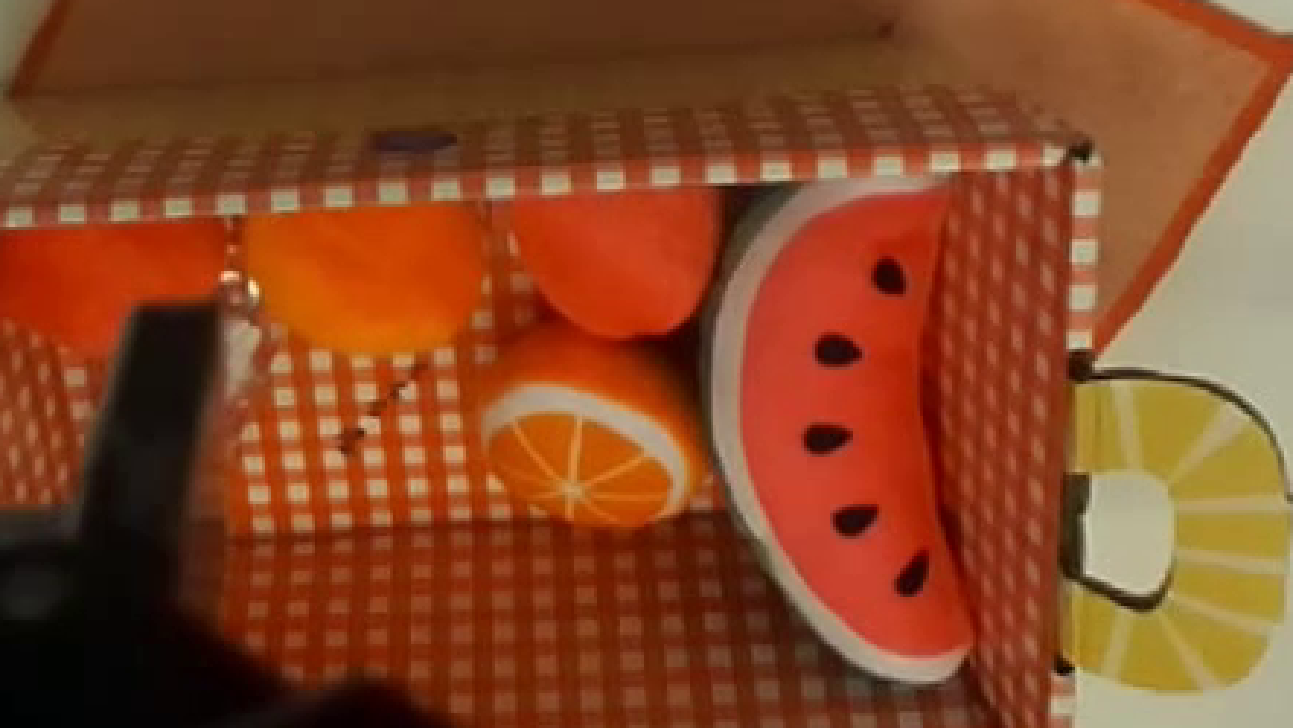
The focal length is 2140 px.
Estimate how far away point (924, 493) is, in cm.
48.0
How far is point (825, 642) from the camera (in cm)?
49.5
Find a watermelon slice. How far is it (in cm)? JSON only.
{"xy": [822, 307], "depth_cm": 46.8}
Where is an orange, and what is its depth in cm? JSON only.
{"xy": [578, 403], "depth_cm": 50.2}
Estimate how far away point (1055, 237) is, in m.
0.42
